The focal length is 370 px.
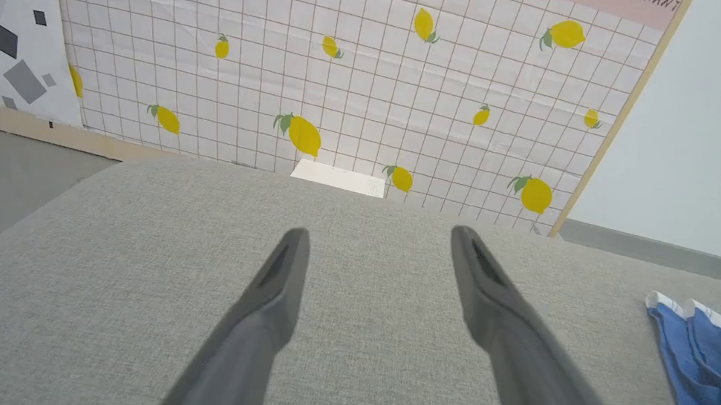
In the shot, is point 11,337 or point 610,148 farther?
point 610,148

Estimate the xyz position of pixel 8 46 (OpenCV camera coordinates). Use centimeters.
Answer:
(-85.0, -37.8, 85.9)

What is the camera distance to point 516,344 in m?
0.08

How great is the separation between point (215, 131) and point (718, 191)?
144.3 centimetres

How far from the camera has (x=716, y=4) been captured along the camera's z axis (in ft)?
2.70

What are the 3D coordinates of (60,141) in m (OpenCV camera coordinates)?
(-0.824, -0.169, 0.993)

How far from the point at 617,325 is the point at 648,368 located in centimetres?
4.1

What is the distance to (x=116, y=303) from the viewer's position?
22.4 centimetres

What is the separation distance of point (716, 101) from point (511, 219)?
0.63 meters

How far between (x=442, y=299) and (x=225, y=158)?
0.81 m

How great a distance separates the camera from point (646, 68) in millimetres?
745

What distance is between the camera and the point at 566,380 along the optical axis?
2.77 inches

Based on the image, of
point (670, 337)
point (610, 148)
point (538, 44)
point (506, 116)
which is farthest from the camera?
point (610, 148)

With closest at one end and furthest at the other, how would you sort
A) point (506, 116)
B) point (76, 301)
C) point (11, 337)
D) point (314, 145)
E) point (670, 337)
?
point (11, 337) → point (76, 301) → point (670, 337) → point (506, 116) → point (314, 145)

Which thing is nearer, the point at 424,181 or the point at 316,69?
the point at 316,69

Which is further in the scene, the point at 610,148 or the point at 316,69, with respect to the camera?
the point at 610,148

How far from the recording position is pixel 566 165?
2.832ft

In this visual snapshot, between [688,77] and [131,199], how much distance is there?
4.056 feet

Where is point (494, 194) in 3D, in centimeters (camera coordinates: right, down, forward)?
(33.6, -2.1, 92.1)

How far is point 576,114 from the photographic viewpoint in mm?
806

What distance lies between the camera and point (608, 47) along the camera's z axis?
73.6cm

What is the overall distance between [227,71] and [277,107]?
0.13m

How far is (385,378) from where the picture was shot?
0.692 feet
